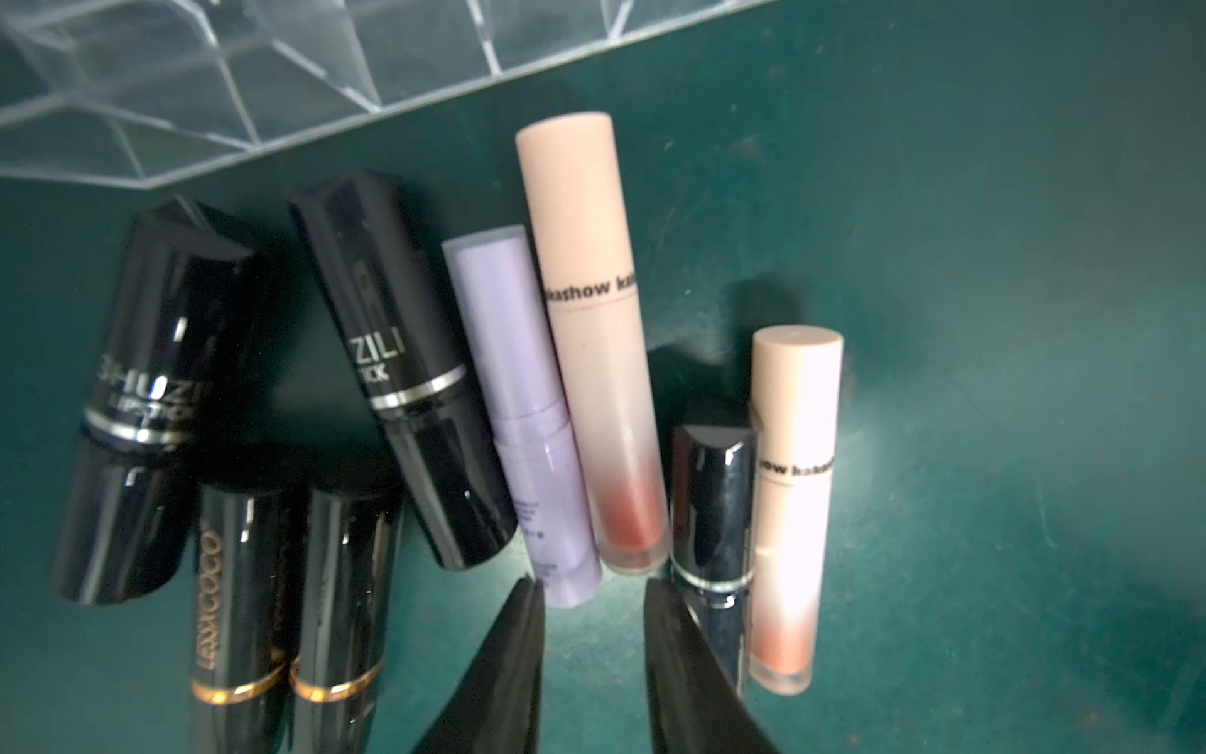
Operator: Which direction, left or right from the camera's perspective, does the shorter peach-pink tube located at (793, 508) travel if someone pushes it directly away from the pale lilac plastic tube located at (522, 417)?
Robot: Right
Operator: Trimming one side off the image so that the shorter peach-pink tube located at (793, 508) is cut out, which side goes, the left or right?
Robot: Right
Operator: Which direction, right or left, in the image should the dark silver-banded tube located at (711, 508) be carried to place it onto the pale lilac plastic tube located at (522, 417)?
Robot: Left
